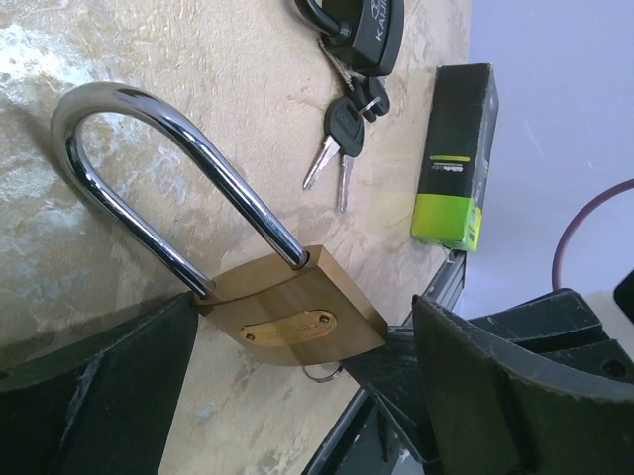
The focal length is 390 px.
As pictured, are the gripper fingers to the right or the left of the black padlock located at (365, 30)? left
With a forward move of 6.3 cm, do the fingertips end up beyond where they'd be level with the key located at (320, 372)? yes
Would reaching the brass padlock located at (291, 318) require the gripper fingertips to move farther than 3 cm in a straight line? no
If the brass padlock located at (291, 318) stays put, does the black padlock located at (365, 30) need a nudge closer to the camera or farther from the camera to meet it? closer
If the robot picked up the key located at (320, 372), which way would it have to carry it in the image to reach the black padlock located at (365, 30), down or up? up
